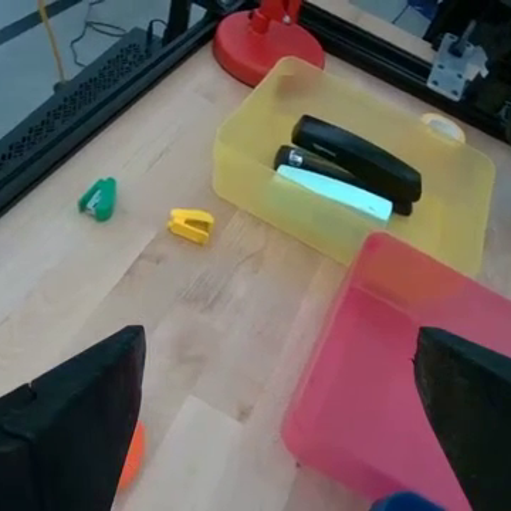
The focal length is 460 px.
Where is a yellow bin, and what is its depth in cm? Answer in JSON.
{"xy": [443, 229], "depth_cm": 50.5}
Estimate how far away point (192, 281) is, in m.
0.389
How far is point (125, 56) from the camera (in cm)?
97.8
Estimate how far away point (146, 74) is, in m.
0.507
